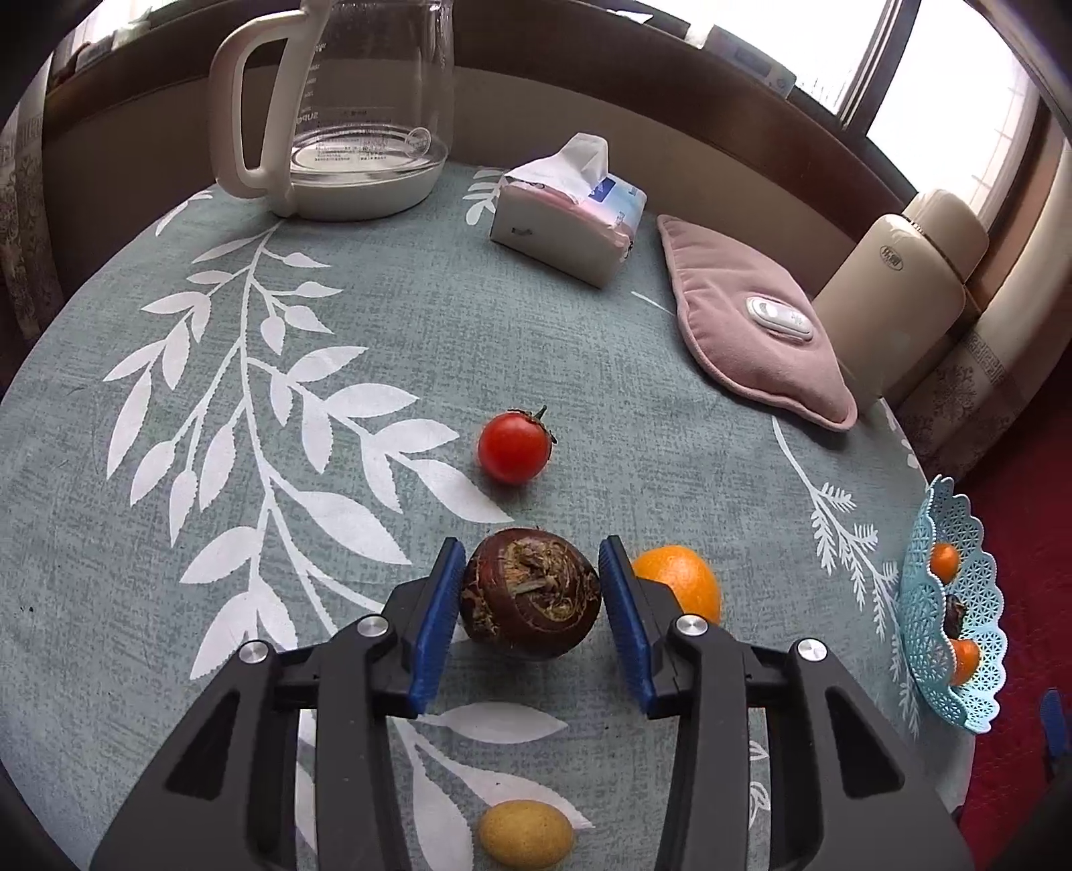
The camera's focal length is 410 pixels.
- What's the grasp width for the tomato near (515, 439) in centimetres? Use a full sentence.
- The width across the tomato near (515, 439) works out to 3.0 centimeters.
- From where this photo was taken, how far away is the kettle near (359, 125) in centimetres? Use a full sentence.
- The z-distance from the camera to the kettle near (359, 125) is 23.3 centimeters.
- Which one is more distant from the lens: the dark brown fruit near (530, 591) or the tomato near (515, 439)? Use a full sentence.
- Ranking the dark brown fruit near (530, 591) and the tomato near (515, 439) by depth, the farther comes out as the tomato.
